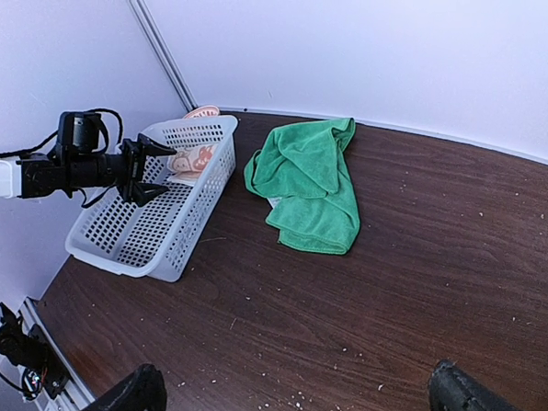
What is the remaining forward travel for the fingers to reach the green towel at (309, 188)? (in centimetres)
The green towel at (309, 188): 42.6 cm.

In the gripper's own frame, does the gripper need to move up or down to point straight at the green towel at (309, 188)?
Move the gripper down.

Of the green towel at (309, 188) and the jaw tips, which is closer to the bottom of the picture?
The jaw tips are closer to the bottom edge than the green towel at (309, 188).

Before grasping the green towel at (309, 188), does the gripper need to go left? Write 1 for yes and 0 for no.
0

